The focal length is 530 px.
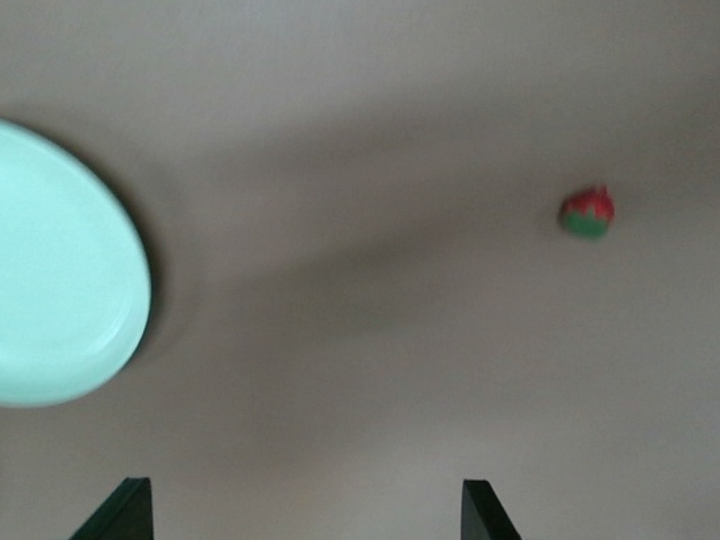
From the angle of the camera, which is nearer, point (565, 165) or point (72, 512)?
point (565, 165)

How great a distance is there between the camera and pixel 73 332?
364 mm

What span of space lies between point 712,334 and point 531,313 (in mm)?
151

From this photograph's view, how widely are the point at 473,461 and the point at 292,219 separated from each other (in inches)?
10.32

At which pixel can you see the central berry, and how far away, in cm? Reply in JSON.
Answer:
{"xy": [588, 211], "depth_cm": 34.6}

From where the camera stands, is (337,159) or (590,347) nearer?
(337,159)

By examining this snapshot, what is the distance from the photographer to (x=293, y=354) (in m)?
0.393

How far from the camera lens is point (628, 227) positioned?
37.4cm

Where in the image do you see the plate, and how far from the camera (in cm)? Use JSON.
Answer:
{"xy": [15, 261], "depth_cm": 34.3}

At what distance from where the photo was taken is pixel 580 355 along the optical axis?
41.3 cm

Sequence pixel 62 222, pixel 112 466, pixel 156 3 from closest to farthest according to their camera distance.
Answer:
pixel 156 3
pixel 62 222
pixel 112 466

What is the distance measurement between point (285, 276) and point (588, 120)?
8.81 inches

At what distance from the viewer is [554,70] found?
0.330 meters

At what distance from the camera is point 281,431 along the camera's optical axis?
419mm

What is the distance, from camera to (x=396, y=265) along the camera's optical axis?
0.371m

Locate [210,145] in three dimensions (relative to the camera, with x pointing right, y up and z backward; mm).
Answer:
(-95, 79, -330)

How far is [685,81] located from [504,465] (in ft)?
1.047

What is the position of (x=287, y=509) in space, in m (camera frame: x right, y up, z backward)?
(-0.065, -0.213, -0.454)

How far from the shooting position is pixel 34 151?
12.07 inches
